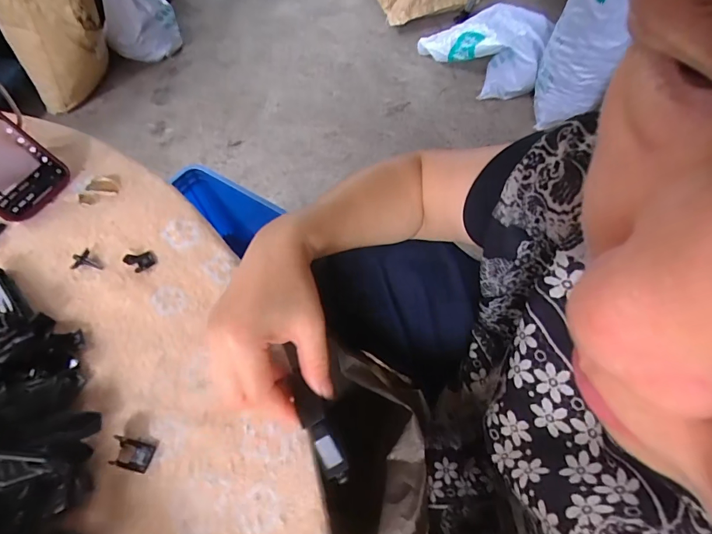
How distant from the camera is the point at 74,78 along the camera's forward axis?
1.32 m

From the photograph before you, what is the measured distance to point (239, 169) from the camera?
4.643 ft

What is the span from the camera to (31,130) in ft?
1.48

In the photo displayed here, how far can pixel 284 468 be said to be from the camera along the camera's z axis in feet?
0.92

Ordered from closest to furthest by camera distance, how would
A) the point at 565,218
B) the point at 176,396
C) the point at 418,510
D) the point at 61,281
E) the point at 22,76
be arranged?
the point at 565,218 → the point at 176,396 → the point at 61,281 → the point at 418,510 → the point at 22,76

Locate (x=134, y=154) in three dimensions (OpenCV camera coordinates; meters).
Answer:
(-0.707, -0.360, 1.315)

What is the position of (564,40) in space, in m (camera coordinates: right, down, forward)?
(0.782, -0.852, 1.544)

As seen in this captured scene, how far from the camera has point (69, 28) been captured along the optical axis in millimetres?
1186

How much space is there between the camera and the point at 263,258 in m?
0.28

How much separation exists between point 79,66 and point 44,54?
9.1 centimetres

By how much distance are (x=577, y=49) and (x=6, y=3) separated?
1.79 metres

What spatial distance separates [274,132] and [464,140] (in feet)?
2.61

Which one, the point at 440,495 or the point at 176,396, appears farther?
the point at 440,495

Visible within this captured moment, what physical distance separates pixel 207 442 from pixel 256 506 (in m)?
0.06

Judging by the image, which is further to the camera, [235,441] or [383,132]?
[383,132]

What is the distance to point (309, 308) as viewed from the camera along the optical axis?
0.910ft

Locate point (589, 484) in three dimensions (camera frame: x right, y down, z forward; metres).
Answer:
(0.140, 0.130, 0.246)

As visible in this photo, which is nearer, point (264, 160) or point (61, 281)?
point (61, 281)

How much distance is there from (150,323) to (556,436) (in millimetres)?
320

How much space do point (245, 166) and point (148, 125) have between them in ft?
1.12

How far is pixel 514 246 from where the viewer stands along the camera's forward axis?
1.073 ft

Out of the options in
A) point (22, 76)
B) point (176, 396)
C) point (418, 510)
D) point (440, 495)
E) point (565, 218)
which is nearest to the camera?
point (565, 218)

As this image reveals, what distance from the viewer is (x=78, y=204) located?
0.41m
